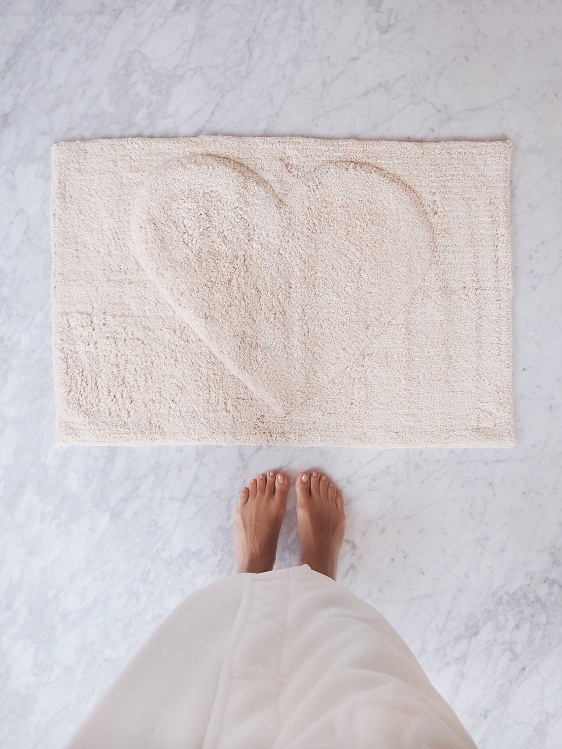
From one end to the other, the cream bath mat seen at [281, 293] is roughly 870 mm.
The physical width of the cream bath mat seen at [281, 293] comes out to 582 mm.
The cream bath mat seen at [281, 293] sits 1117 mm from the camera.
